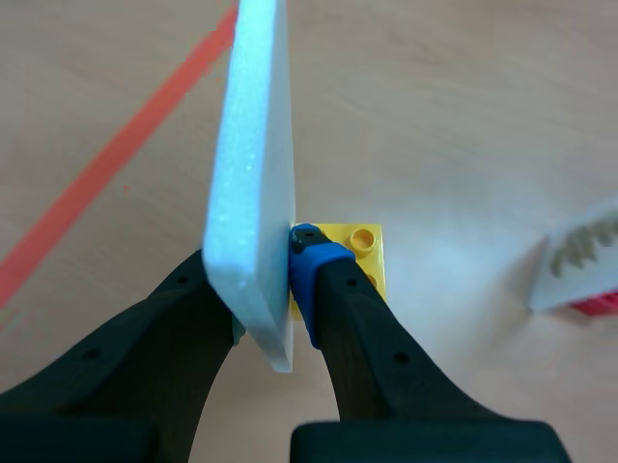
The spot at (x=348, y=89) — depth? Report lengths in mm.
Around 293 mm
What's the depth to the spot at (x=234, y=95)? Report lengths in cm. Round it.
Around 7 cm
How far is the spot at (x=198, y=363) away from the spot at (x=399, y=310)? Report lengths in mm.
Around 150 mm
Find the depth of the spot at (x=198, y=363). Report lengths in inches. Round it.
Around 4 in
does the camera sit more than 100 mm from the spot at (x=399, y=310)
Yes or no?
Yes
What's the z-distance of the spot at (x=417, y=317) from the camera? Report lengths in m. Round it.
Around 0.22 m
